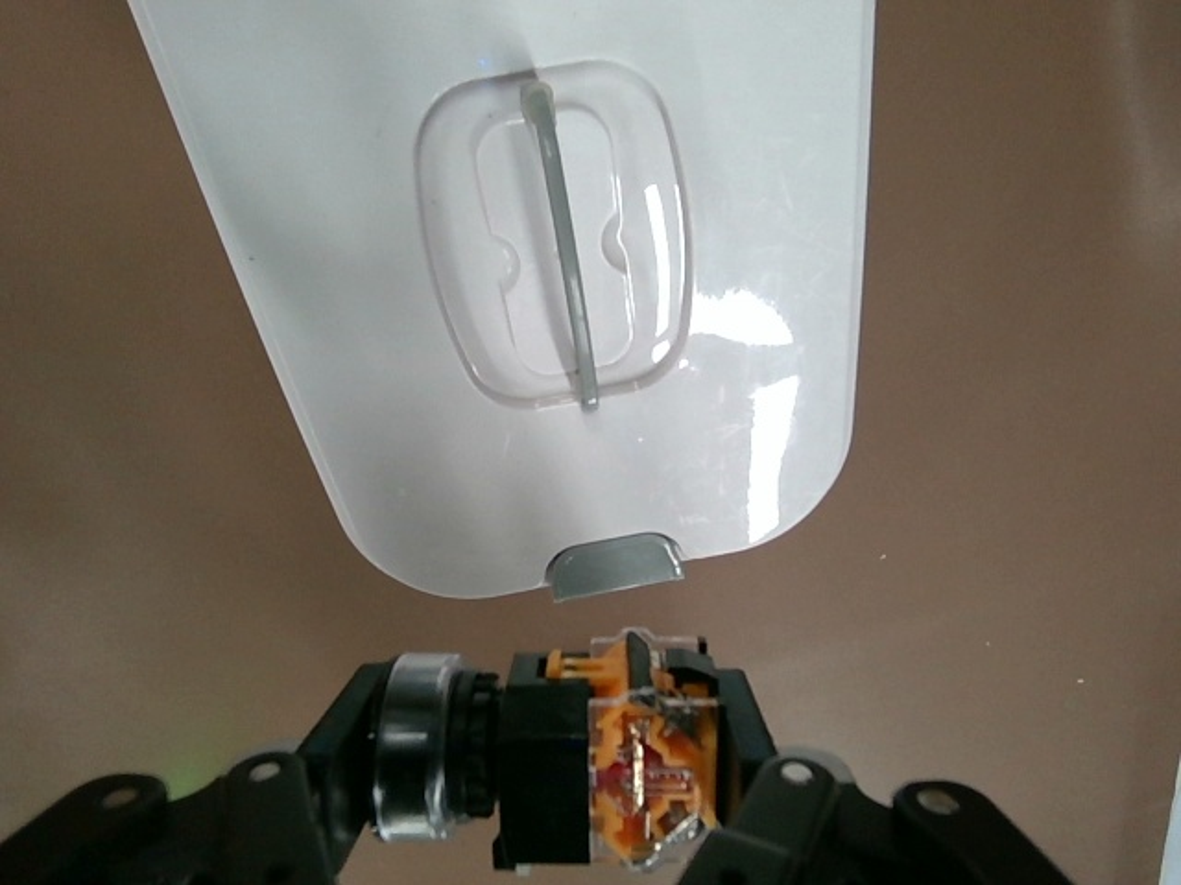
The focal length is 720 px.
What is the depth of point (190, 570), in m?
0.499
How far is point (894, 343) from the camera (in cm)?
47.2
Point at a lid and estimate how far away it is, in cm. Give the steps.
Pixel: (543, 240)
Opposite edges: (248, 298), (858, 298)
Span in pixels = 858 - 248 = 610 px
Actual span ≈ 23.6 cm
Depth = focal length × actual span / span in pixels = 720 × 23.6 / 610 = 27.9 cm
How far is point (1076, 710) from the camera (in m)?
0.696
